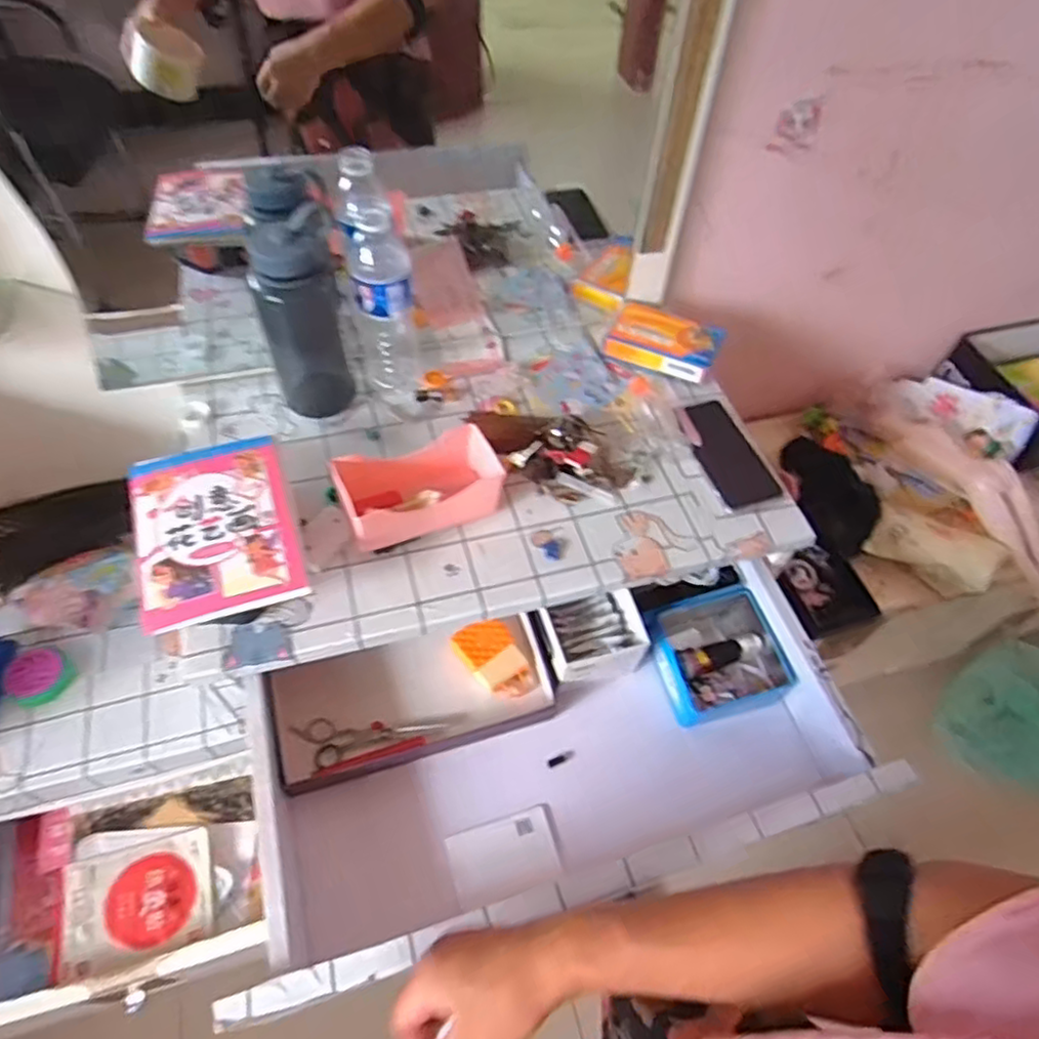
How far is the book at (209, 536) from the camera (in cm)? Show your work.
Edges: (135, 556), (297, 520)
Physical size ≈ 15.1 cm
Size in pixels = sqrt((297 - 135)^2 + (556 - 520)^2) = 166 px
Focal length ≈ 680 px
Depth = focal length * physical size / size in pixels = 680 * 15.1 / 166 = 61.9 cm
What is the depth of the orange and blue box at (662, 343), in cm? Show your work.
Edges: (609, 327), (714, 362)
Physical size ≈ 14.1 cm
Size in pixels = sqrt((714 - 609)^2 + (362 - 327)^2) = 111 px
Depth = focal length * physical size / size in pixels = 680 * 14.1 / 111 = 86.4 cm
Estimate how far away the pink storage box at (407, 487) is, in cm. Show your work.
Edges: (343, 508), (503, 465)
Physical size ≈ 16.7 cm
Size in pixels = sqrt((503 - 343)^2 + (508 - 465)^2) = 166 px
Depth = focal length * physical size / size in pixels = 680 * 16.7 / 166 = 68.4 cm
